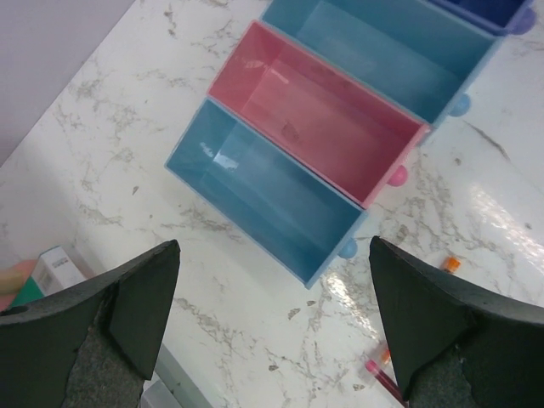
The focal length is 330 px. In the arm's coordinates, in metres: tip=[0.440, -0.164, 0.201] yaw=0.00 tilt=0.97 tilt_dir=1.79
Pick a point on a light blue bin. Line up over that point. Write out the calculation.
Light blue bin: at (291, 212)
Going straight down, the gripper lands at: (332, 235)
Error right in the picture ≈ -0.041 m
Error up in the picture ≈ 0.022 m
Picture right, in the arm's axes = (cos(yaw), sin(yaw)) = (cos(0.00), sin(0.00)) = (1.000, 0.000)
Picture up, in the arm's axes = (-sin(yaw), cos(yaw)) = (0.000, 1.000)
Move = error right × picture right + error up × picture up = -0.041 × (1.000, 0.000) + 0.022 × (0.000, 1.000) = (-0.041, 0.022) m
New position = tip + move = (0.440, -0.164) + (-0.041, 0.022) = (0.399, -0.142) m
Distance to move = √((-0.041)² + 0.022²) = 0.047 m
Lined up before moving (within 0.02 m)? 0.047 ≥ 0.02, so no
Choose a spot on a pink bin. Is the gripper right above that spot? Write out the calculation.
Pink bin: at (341, 129)
Going straight down, the gripper lands at: (332, 235)
Error right in the picture ≈ 0.010 m
Error up in the picture ≈ 0.101 m
Picture right, in the arm's axes = (cos(yaw), sin(yaw)) = (cos(0.00), sin(0.00)) = (1.000, 0.000)
Picture up, in the arm's axes = (-sin(yaw), cos(yaw)) = (0.000, 1.000)
Move = error right × picture right + error up × picture up = 0.010 × (1.000, 0.000) + 0.101 × (0.000, 1.000) = (0.010, 0.101) m
New position = tip + move = (0.440, -0.164) + (0.010, 0.101) = (0.450, -0.063) m
Distance to move = √(0.010² + 0.101²) = 0.101 m
Lined up (within 0.02 m)? 0.101 ≥ 0.02, so no
